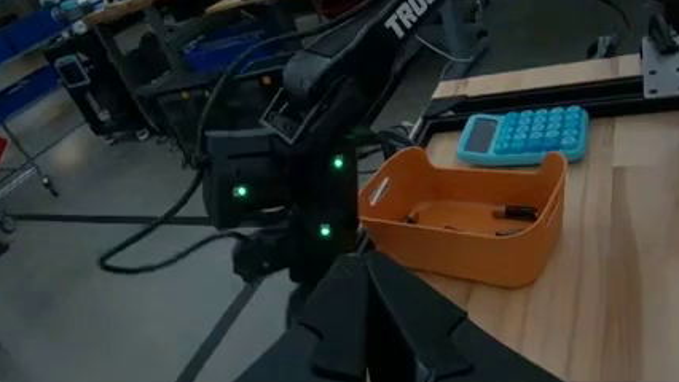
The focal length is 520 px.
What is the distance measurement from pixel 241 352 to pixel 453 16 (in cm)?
219.5

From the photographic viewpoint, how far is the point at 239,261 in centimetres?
43.6

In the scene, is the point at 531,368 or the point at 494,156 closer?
the point at 531,368

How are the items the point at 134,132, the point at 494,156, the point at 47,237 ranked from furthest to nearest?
the point at 134,132 → the point at 47,237 → the point at 494,156

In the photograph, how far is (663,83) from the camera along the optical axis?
67.3 cm

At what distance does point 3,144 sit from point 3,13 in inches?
73.26

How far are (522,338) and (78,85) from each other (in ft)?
13.046

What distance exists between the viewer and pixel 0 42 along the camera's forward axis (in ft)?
13.260

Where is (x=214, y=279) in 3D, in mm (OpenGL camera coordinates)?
(-531, -373, -2152)

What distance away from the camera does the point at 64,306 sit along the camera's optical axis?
2.365m

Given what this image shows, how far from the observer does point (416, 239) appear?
0.537 m

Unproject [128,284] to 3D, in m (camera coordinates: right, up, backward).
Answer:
(-0.986, -0.434, -2.342)

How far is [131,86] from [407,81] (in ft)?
6.075

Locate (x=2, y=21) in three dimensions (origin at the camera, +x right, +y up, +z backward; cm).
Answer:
(-297.4, 149.7, -432.2)

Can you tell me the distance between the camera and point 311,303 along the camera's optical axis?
0.079 m

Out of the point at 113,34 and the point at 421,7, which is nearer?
the point at 421,7

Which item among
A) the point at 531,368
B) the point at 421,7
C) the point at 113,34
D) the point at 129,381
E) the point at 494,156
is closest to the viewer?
the point at 531,368

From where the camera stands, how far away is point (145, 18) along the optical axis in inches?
127.64

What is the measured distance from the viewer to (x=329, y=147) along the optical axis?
0.416 m

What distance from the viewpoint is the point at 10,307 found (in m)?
2.507

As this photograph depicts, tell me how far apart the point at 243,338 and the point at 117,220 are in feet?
5.048

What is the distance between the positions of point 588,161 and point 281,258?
0.410 metres

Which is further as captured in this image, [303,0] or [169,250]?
[303,0]
